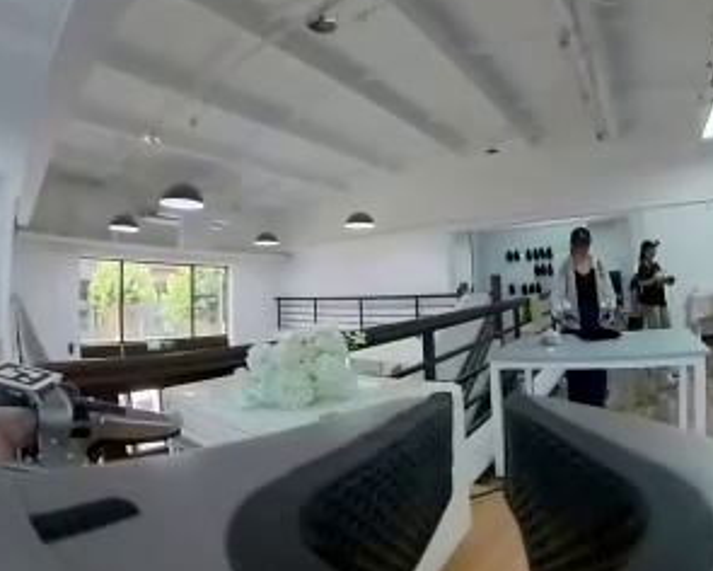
[request] From the camera's point of view, is pixel (x=450, y=146) more than 8 meters away?
1) Yes
2) No
[reply] 2)
[request] From the camera's point of view, is pixel (x=549, y=56) more than 5.1 meters away?
1) No
2) Yes
[reply] 1)
[request] From the camera's point of view, is pixel (x=368, y=199) more than 4 meters away?
1) No
2) Yes
[reply] 2)
[request] From the camera's point of view, is pixel (x=634, y=197) more than 3 meters away?
1) No
2) Yes
[reply] 2)
